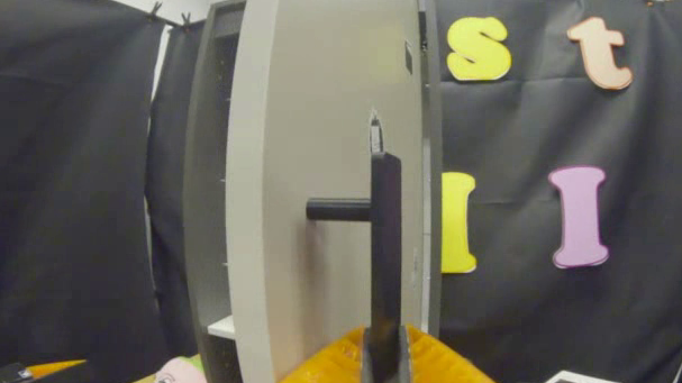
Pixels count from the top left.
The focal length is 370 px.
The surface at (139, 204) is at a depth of 1105 mm.
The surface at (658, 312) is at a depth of 637 mm.
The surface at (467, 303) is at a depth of 887 mm.
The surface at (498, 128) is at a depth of 929 mm.
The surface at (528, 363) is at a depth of 791 mm.
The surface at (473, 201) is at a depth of 927 mm.
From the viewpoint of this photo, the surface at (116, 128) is 1039 mm away.
